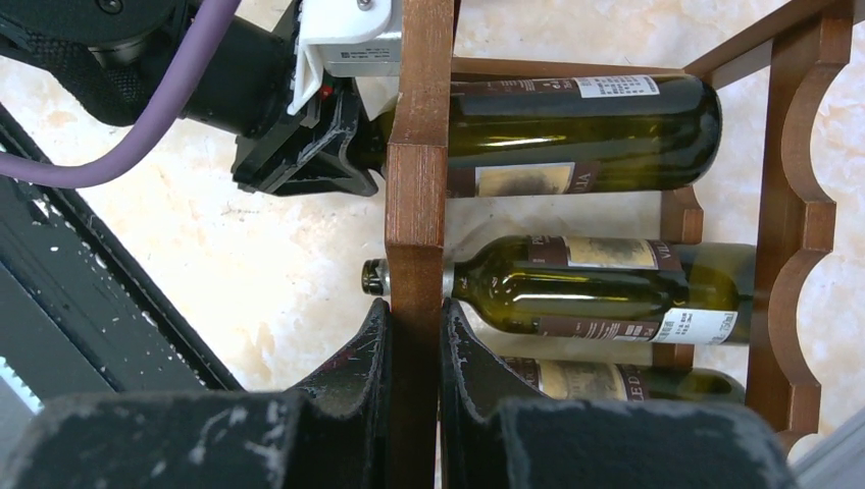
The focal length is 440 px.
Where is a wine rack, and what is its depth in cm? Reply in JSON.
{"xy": [797, 41], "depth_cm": 22.6}
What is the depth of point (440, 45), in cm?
12.8
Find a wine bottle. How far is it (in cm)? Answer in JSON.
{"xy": [656, 290], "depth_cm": 28.9}
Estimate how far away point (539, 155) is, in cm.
25.3
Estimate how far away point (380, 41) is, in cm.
16.6
